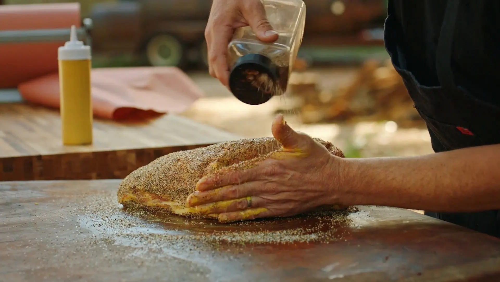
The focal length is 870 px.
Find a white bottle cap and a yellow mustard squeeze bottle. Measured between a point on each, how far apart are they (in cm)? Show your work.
White bottle cap: at (74, 48), depth ≈ 145.2 cm
Yellow mustard squeeze bottle: at (75, 92), depth ≈ 146.3 cm
Offset in the image plane ≈ 7.2 cm
Depth offset = 146.3 − 145.2 = 1.1 cm
Distance = √(offset in the image plane² + depth offset²) = √(7.2² + 1.1²) = 7.3 cm
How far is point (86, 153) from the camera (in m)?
1.419
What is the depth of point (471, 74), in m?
1.118
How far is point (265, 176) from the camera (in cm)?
111.8
